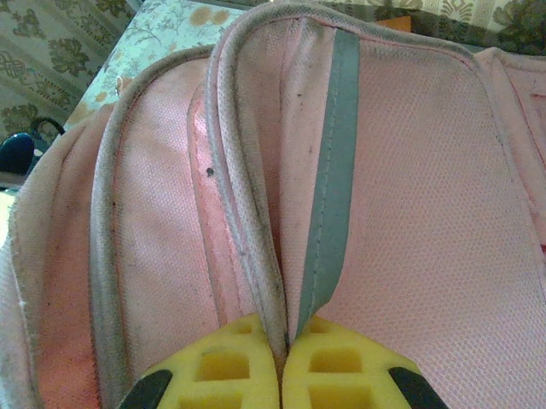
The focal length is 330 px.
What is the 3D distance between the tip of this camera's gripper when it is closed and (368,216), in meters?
0.063

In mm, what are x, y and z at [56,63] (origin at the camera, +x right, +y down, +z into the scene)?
(-389, -250, 585)

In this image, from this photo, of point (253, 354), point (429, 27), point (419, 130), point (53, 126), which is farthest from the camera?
point (53, 126)

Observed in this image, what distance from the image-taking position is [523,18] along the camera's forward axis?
0.325 metres

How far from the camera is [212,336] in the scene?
0.076m

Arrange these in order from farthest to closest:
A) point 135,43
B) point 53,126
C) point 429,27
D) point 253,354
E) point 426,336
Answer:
point 135,43, point 53,126, point 429,27, point 426,336, point 253,354

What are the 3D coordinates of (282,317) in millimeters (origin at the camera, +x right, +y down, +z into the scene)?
(2, 28, 82)

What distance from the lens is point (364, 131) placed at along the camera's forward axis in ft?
0.462

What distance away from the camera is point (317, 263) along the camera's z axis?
92mm

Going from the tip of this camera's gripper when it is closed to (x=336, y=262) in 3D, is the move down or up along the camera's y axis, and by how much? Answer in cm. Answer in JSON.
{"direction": "up", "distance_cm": 1.9}

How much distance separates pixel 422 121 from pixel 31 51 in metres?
0.655

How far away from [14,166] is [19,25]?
0.766 ft

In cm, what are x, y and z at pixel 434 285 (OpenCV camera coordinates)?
(6.3, 3.2, 13.1)

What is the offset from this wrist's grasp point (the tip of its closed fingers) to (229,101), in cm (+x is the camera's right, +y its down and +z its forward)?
(-1.5, -6.5, 0.4)

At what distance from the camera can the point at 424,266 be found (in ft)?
0.435

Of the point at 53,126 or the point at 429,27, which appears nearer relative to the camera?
the point at 429,27

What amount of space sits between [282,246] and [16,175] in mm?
550

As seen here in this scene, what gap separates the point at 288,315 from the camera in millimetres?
85

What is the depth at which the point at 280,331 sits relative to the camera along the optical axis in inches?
3.06

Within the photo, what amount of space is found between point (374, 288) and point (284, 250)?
51 mm

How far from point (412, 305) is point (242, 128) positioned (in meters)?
0.092

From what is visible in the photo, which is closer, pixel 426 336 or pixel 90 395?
pixel 90 395

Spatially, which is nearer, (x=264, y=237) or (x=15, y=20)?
(x=264, y=237)

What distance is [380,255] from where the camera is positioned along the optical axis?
131mm

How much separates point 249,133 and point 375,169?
6.6cm

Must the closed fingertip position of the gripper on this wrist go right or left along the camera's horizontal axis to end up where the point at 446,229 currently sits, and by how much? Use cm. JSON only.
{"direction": "right", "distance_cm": 7.1}

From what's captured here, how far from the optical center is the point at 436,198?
0.471ft
